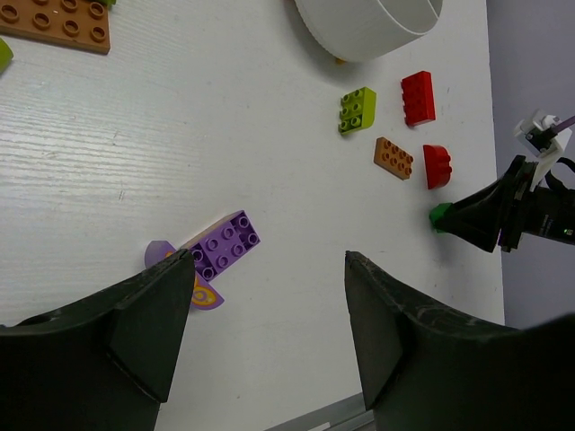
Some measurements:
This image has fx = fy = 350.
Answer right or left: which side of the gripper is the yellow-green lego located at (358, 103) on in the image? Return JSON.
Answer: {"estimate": "right"}
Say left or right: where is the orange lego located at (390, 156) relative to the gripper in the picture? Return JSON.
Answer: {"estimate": "right"}
